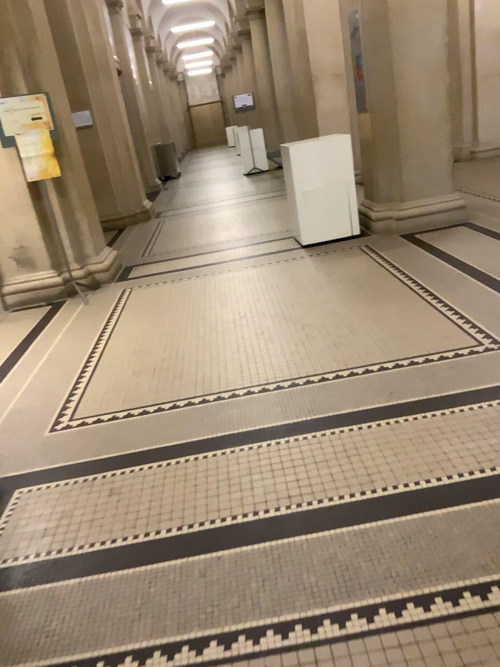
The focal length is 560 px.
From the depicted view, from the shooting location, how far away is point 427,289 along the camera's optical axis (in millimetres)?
3924

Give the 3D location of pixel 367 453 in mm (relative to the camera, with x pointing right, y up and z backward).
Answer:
(469, -491, -2248)

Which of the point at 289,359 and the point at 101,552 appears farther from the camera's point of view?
the point at 289,359

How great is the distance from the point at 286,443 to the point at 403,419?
524 mm

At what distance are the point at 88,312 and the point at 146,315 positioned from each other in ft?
2.24

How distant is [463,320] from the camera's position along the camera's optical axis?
3.32 metres

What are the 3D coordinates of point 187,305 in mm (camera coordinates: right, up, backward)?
(-513, 216, -4504)

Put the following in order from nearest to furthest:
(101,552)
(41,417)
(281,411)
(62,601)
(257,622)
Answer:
(257,622)
(62,601)
(101,552)
(281,411)
(41,417)

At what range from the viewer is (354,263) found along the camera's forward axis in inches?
191

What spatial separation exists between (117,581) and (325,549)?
0.69 m

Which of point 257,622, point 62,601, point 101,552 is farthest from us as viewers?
point 101,552

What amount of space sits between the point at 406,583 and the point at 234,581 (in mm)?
520

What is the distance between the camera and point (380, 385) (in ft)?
9.06

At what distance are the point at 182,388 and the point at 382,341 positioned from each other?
119 centimetres

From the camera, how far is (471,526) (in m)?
1.79

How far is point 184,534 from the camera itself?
1.98m

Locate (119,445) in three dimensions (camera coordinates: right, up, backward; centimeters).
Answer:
(-62, -54, -263)

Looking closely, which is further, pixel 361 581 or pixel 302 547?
pixel 302 547

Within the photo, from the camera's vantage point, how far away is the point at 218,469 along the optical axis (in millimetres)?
2324

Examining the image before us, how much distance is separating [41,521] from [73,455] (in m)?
0.45

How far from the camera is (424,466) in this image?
2104 mm

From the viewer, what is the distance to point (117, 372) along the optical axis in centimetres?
346
